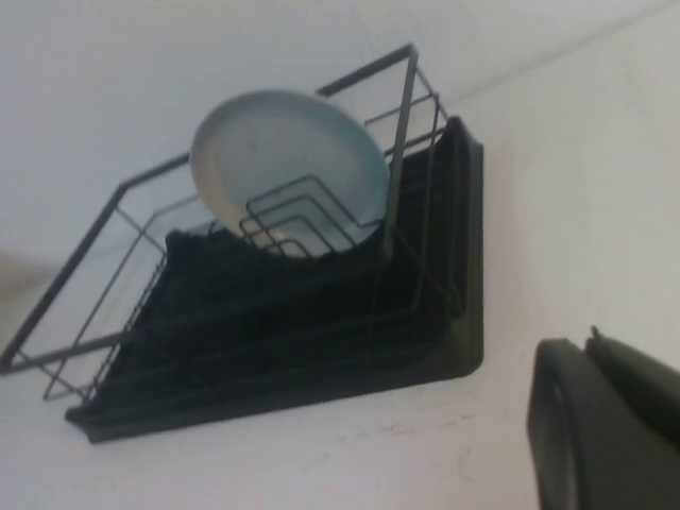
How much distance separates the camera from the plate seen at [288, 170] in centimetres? 59
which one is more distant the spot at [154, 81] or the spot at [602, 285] spot at [154, 81]
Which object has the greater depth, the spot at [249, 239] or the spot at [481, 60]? spot at [481, 60]
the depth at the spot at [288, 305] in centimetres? 60
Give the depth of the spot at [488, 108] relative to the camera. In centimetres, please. 73
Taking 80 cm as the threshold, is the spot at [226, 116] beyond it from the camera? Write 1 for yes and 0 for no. 0
